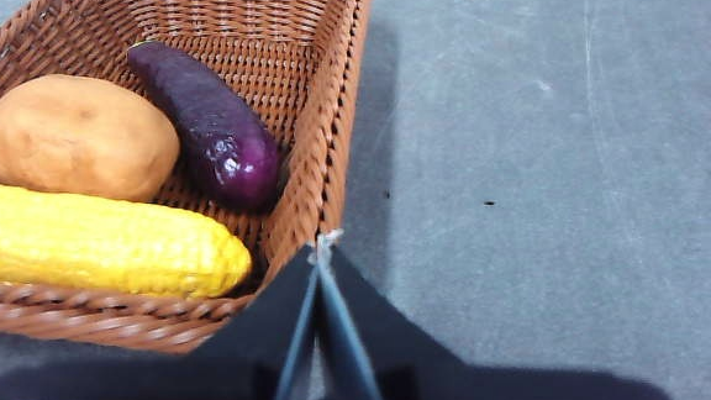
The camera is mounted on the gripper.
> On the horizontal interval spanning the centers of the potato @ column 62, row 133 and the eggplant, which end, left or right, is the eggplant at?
right
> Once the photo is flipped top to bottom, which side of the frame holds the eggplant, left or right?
left
